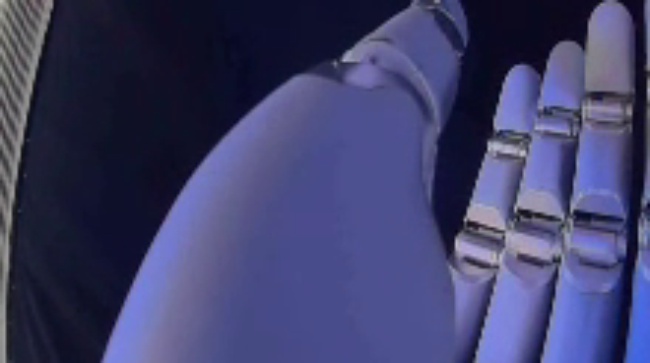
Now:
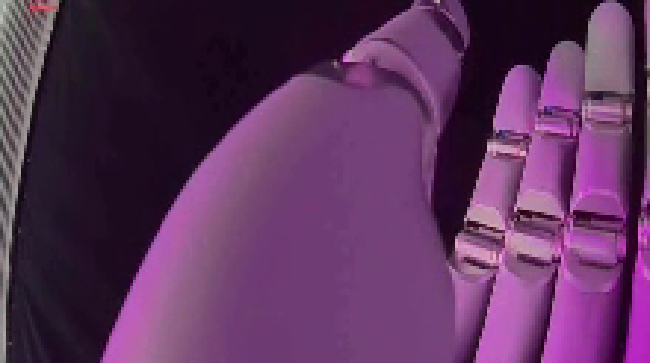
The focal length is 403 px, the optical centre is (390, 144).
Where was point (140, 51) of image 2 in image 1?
[141, 29]
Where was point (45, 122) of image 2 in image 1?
[45, 102]
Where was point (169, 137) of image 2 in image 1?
[171, 113]
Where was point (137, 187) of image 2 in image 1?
[138, 164]
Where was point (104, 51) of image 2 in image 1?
[105, 30]
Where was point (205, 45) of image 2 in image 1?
[206, 23]
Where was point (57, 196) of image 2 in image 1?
[58, 174]
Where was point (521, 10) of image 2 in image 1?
out of view
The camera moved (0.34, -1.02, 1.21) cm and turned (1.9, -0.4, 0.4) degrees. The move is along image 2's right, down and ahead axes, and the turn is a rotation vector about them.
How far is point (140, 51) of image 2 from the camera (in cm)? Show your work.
Match in image 1: (141, 29)
Lens distortion: too large to triangulate
Depth ≈ 81.7 cm
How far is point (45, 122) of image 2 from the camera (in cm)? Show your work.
Match in image 1: (45, 102)
Lens distortion: too large to triangulate
Depth ≈ 92.1 cm
